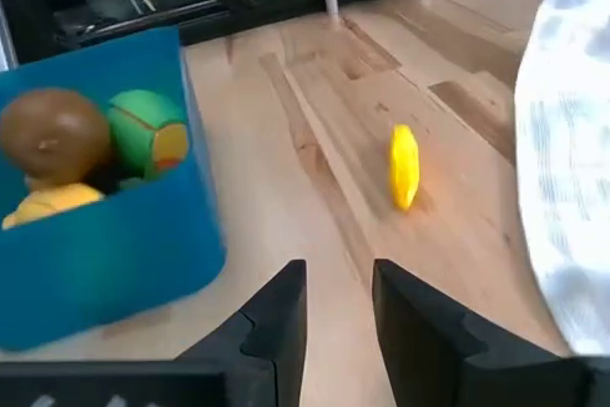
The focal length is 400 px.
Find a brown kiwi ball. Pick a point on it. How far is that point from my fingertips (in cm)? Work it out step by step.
Where the fingertips would meet: pixel (344, 275), depth: about 10.9 cm
Brown kiwi ball: pixel (53, 125), depth: about 19.6 cm
Ahead = object depth - fingertip depth = 19.6 - 10.9 = 8.7 cm
Right of the fingertips: about -13.5 cm
Down from the fingertips: about -5.8 cm
Straight-line distance = sqrt(ahead^2 + right^2 + down^2) = sqrt(8.7^2 + (-13.5)^2 + (-5.8)^2) = 17.1 cm
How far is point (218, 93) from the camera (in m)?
0.341
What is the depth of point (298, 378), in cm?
8.4
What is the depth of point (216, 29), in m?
0.443
